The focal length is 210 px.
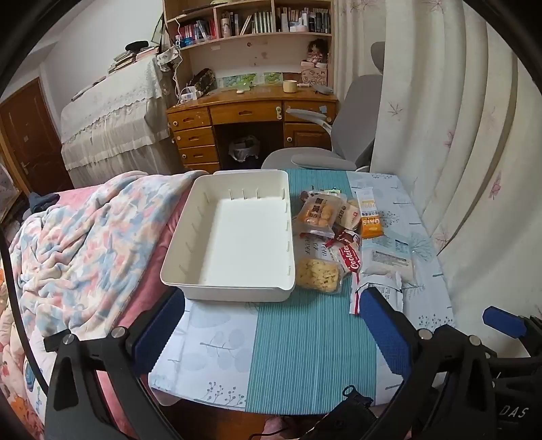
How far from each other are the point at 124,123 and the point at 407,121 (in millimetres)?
1758

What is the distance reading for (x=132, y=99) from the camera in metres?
1.107

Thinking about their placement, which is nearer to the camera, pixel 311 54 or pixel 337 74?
pixel 337 74

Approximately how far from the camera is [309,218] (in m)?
0.467

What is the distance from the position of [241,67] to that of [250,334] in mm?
1874

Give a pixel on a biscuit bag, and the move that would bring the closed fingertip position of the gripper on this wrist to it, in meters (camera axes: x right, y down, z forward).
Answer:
[314, 213], offset (0.103, -0.073, 0.336)

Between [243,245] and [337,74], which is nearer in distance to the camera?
[243,245]

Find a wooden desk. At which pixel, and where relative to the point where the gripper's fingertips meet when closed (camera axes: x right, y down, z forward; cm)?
(250, 111), offset (-12.2, -81.1, 107.9)

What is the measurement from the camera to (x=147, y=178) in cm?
93.2

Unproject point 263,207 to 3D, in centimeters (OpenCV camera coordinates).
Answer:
(-1.6, -6.1, 56.4)

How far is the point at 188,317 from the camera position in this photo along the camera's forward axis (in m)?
0.376

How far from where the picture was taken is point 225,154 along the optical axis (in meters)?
1.603

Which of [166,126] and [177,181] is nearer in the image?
[177,181]

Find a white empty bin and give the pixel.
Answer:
(233, 237)

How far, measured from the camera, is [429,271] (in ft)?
1.307

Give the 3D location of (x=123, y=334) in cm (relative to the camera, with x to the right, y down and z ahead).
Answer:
(-6.1, 4.3, 6.2)

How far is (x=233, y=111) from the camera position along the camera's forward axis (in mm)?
1213

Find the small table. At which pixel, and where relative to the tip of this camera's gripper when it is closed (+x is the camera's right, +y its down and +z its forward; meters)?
(298, 345), offset (0.052, 0.175, 0.204)

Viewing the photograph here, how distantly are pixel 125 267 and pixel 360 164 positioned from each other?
949mm

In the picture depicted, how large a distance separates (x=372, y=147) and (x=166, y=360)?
0.892m

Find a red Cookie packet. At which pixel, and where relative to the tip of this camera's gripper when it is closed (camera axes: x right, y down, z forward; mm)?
[348,258], offset (171, 28, 296)

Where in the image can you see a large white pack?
(390, 262)

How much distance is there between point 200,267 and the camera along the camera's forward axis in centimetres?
45.4
